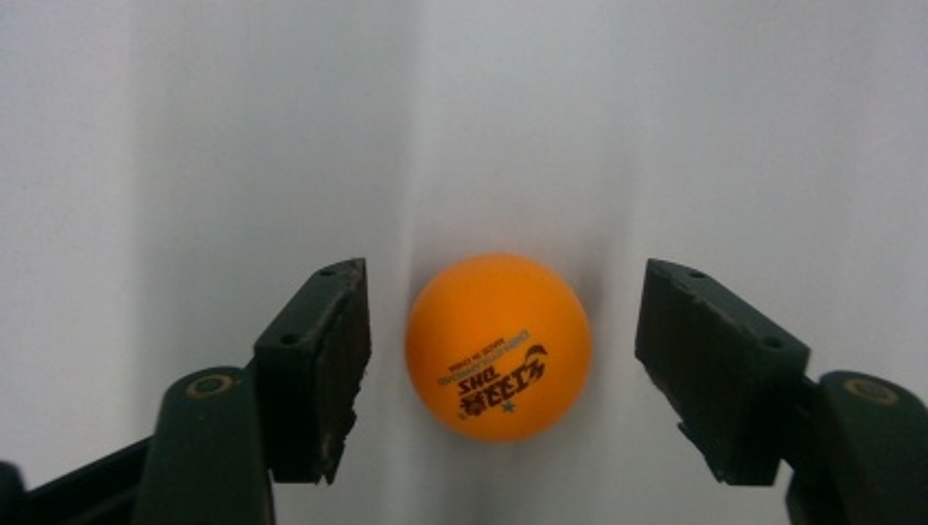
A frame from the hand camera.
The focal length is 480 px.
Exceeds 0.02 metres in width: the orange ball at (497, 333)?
Yes.

